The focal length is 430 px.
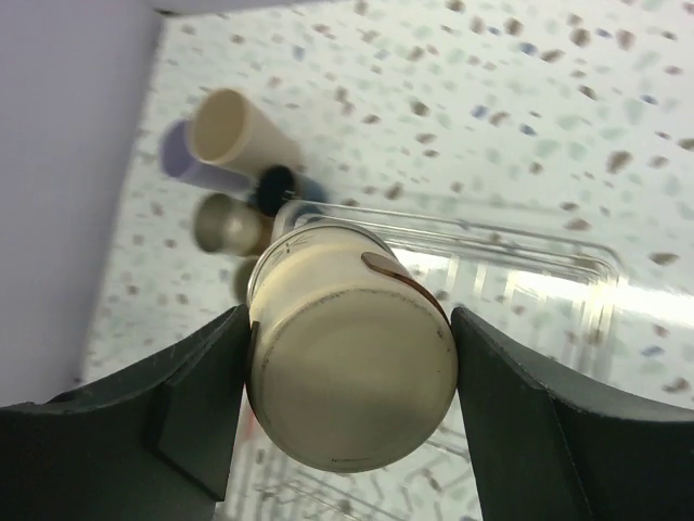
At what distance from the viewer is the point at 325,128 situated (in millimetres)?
556

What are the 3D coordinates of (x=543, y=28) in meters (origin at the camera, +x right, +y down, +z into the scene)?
(0.201, -0.254, 0.451)

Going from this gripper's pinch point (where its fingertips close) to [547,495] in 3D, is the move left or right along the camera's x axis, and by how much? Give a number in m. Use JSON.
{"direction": "right", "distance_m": 0.036}

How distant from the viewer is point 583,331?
1.326 ft

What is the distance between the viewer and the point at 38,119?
62.7 centimetres

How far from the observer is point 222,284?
0.601m

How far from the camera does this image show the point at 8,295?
641 mm

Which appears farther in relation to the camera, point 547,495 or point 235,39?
point 235,39

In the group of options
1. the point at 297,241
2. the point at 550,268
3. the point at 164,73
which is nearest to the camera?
the point at 297,241

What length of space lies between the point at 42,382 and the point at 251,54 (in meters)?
0.637

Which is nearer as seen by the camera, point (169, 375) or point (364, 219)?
point (169, 375)

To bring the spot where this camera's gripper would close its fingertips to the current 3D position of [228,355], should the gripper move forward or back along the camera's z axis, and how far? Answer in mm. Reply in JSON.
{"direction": "back", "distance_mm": 30}

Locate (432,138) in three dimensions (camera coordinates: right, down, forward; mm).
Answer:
(88, -148, 492)

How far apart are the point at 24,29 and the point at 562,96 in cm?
71.0

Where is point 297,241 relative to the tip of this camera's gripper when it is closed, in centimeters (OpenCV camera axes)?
(-2.2, -2.8, 2.4)

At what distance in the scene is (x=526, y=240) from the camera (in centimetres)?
43.5

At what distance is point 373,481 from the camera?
1.558 ft

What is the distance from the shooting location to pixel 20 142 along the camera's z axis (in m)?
0.612

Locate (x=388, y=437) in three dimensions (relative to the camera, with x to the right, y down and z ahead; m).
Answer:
(0.010, 0.053, 0.133)

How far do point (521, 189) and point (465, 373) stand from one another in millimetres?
361

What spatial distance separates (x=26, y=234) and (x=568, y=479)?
2.600ft

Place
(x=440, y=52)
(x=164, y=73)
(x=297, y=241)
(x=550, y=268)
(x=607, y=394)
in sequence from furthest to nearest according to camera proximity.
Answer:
(x=164, y=73), (x=440, y=52), (x=550, y=268), (x=297, y=241), (x=607, y=394)

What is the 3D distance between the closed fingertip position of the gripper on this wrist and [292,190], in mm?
342

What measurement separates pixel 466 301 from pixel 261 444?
1.043 ft

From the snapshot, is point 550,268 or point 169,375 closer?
point 169,375

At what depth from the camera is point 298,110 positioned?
1.897ft

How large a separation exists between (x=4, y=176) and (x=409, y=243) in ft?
1.922
